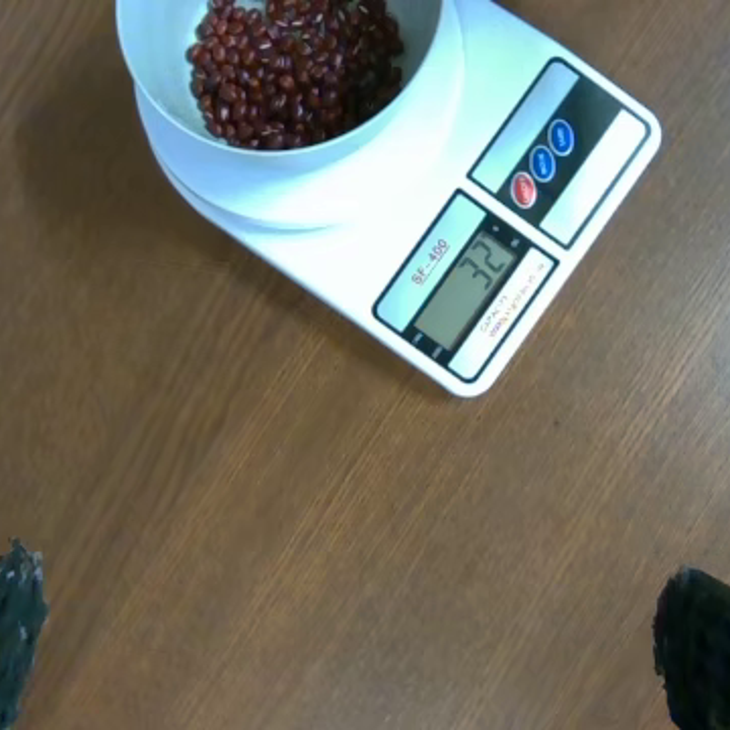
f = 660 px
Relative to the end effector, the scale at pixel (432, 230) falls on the right.
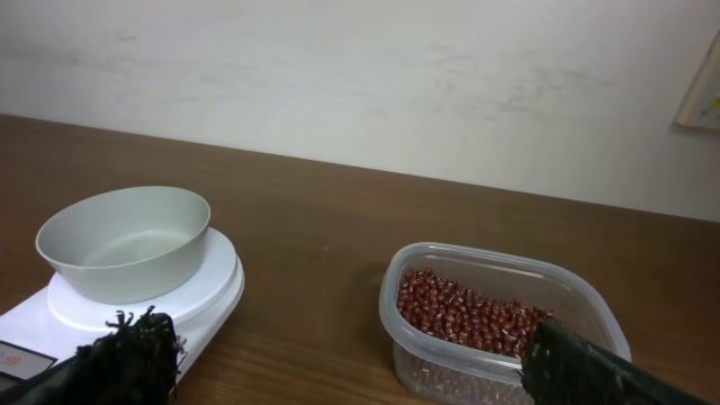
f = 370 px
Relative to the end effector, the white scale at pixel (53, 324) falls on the left.
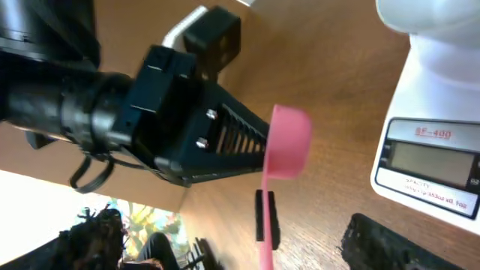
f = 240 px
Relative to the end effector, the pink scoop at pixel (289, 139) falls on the right.
